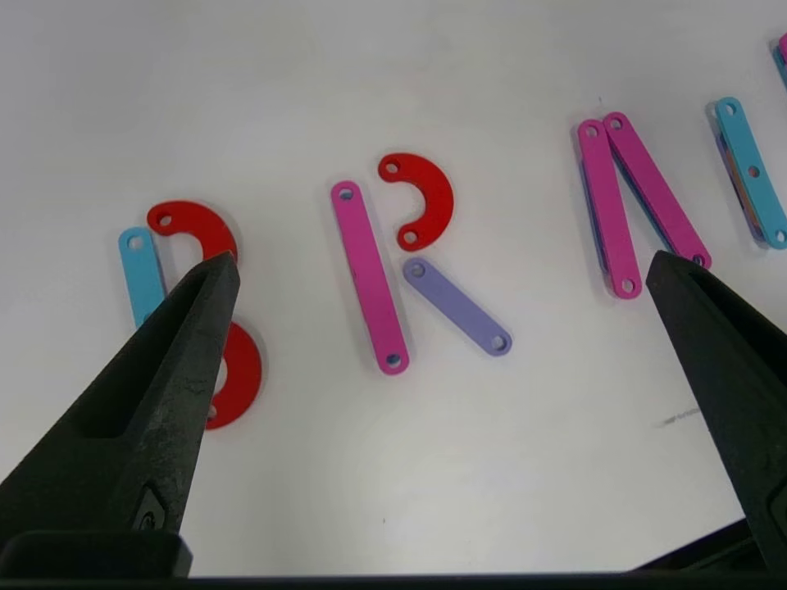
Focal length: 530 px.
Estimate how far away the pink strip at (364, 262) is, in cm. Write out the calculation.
True size ~ 13.1 cm
Endpoints: (341, 182), (397, 373)
Size in pixels = sqrt((397 - 341)**2 + (373 - 182)**2) = 199 px
Distance = focal length * true size / size in pixels = 530 * 13.1 / 199 = 34.9 cm
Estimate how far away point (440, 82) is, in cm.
38.3
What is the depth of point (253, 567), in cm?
31.1
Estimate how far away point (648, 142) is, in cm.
38.8
